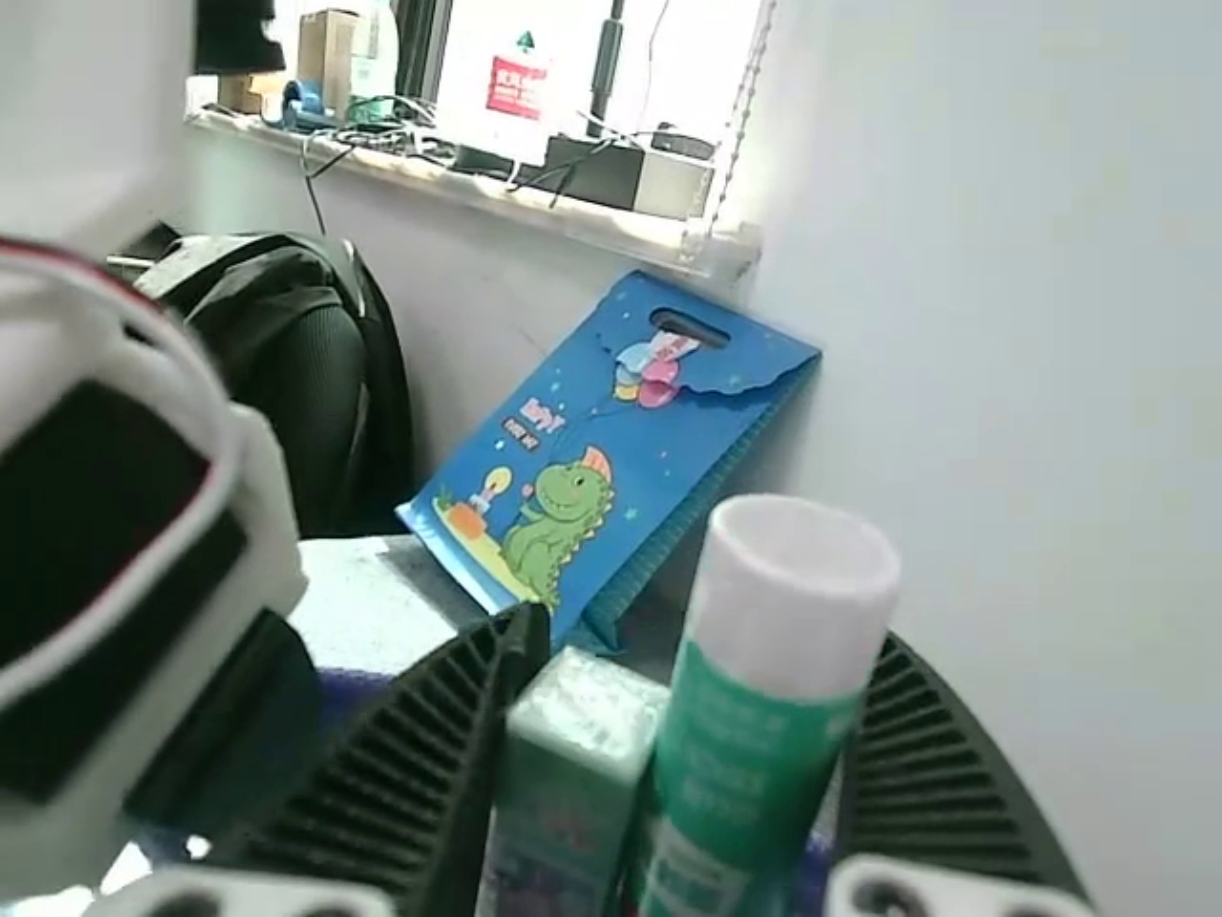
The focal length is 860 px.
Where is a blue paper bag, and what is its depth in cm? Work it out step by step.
Position in the image: (611, 461)
Edges: (487, 608), (707, 300)
Size in pixels = √((707 - 487)² + (608 - 300)²) = 379 px
True size ≈ 26.6 cm
Distance = focal length × true size / size in pixels = 860 × 26.6 / 379 = 60.4 cm
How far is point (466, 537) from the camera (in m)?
0.589
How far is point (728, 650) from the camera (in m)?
0.091
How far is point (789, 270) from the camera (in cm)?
57.3
